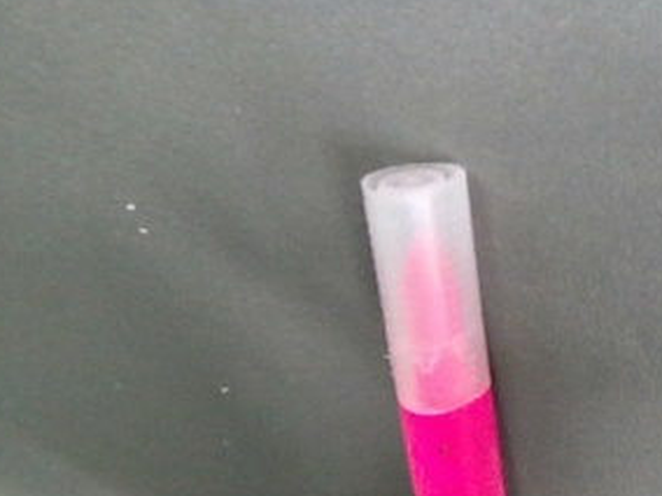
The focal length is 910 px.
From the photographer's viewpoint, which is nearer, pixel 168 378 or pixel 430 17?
pixel 430 17

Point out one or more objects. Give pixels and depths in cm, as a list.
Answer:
- marker (444, 417): 13.2 cm

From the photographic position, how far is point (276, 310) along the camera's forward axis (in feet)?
0.499

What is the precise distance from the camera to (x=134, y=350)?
164 millimetres

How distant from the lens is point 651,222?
0.127 m

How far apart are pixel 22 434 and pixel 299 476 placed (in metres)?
0.054

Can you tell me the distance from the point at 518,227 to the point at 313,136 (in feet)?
0.110

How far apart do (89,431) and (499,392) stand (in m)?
0.078

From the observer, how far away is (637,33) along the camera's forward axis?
4.69 inches

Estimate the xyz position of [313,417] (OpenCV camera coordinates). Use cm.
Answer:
(-0.3, 3.0, 15.8)

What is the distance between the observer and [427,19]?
128 millimetres

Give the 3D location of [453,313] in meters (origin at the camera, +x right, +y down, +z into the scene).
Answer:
(0.017, 0.009, 0.128)

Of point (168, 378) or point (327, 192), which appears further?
point (168, 378)

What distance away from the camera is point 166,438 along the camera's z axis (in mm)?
169

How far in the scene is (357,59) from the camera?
0.133m

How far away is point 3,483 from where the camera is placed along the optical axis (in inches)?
7.30

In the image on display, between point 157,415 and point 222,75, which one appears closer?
point 222,75
